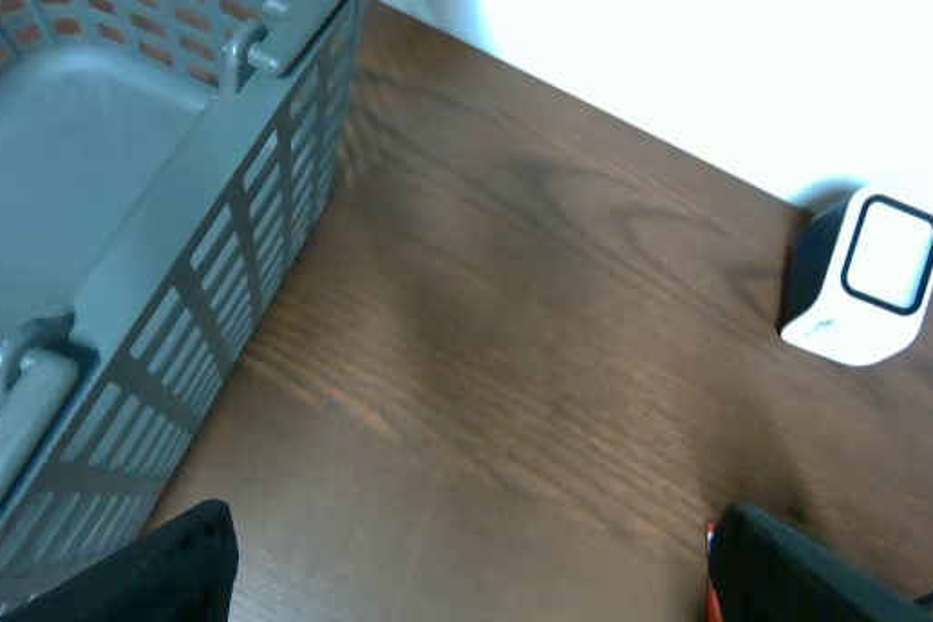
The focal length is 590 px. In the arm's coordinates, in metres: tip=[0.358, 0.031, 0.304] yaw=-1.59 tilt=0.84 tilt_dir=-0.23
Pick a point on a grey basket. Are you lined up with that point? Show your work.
Grey basket: at (80, 371)
Where the gripper would land if lowered vertically: (356, 541)
Gap right in the picture ≈ -0.089 m
Gap up in the picture ≈ 0.040 m
Picture right, in the arm's axes = (cos(yaw), sin(yaw)) = (cos(-1.59), sin(-1.59)) = (-0.019, -1.000)
Picture up, in the arm's axes = (-sin(yaw), cos(yaw)) = (1.000, -0.019)
Move = gap right × picture right + gap up × picture up = -0.089 × (-0.019, -1.000) + 0.040 × (1.000, -0.019) = (0.042, 0.088) m
New position = tip + move = (0.358, 0.031) + (0.042, 0.088) = (0.400, 0.119) m
Distance to move = √(0.042² + 0.088²) = 0.098 m
Lined up (within 0.02 m)? 0.098 ≥ 0.02, so no
